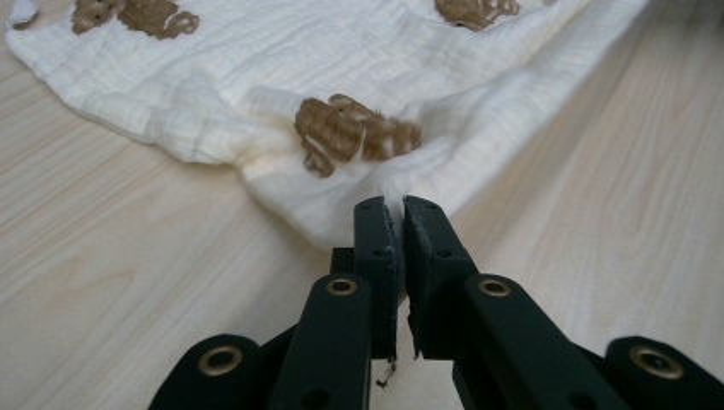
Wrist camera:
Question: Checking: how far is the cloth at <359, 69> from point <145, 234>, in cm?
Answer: Somewhere around 14.2 cm.

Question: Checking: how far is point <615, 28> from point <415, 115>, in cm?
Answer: Somewhere around 12.4 cm.

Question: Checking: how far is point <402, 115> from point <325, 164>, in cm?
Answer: Somewhere around 5.5 cm.

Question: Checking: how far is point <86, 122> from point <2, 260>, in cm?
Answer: Somewhere around 7.3 cm.

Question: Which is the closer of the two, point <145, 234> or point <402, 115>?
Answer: Point <145, 234>, by the look of it.

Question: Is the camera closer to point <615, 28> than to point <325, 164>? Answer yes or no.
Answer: no

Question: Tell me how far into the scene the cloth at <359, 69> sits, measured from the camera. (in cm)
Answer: Around 21.7 cm.

